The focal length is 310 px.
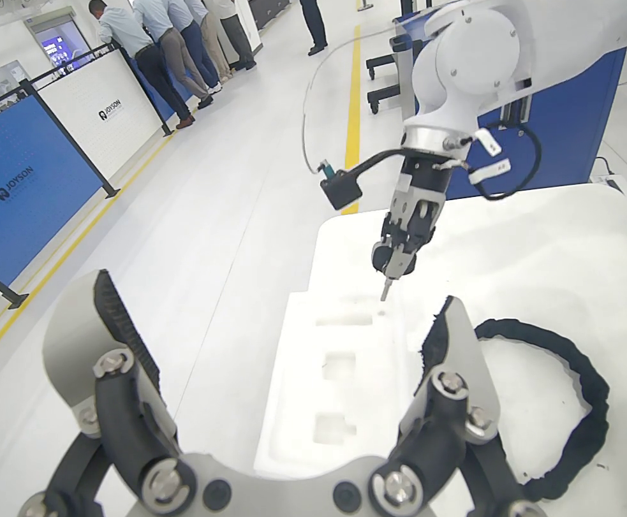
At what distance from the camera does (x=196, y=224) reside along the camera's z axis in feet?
7.040

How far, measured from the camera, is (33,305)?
78.63 inches

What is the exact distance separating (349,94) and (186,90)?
2600mm

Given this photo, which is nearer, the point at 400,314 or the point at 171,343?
the point at 400,314

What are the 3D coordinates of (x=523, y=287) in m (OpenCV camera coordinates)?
(0.341, 0.047, 0.513)

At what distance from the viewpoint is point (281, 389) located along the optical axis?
43.6 centimetres

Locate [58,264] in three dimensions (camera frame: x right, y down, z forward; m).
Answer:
(-2.154, 0.036, 2.337)

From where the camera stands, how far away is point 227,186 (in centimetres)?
243.3

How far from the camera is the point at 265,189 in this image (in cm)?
223.5

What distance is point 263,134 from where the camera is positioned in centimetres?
295.7

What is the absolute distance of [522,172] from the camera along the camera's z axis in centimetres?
122.8

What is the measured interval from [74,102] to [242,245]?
254.3 cm

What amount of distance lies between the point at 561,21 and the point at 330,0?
7157 millimetres

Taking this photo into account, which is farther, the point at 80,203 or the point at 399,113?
the point at 80,203

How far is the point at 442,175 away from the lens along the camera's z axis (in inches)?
13.99

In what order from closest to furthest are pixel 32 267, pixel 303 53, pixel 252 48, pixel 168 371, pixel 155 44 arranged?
pixel 168 371 < pixel 32 267 < pixel 155 44 < pixel 303 53 < pixel 252 48

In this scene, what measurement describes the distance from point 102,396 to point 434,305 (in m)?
0.528

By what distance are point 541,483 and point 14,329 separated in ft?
9.192

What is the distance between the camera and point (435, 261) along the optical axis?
1.963 ft

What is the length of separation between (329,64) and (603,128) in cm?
357.6

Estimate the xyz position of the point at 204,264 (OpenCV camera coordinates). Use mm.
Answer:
(-657, 37, 1793)

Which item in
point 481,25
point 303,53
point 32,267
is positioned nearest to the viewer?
point 481,25
